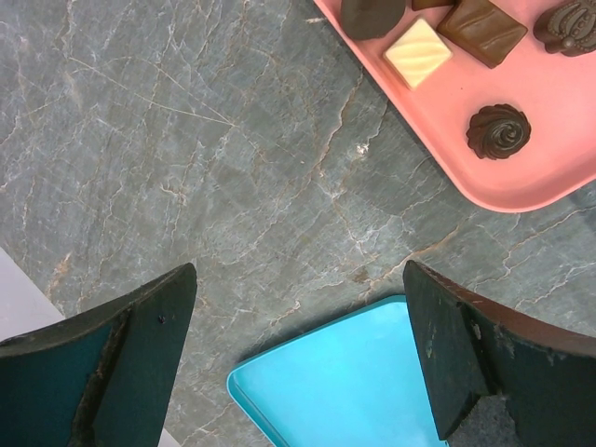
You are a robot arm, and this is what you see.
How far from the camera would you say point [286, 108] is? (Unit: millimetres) 222 millimeters
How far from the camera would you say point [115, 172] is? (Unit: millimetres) 274 millimeters
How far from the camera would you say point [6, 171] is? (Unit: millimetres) 306 millimeters
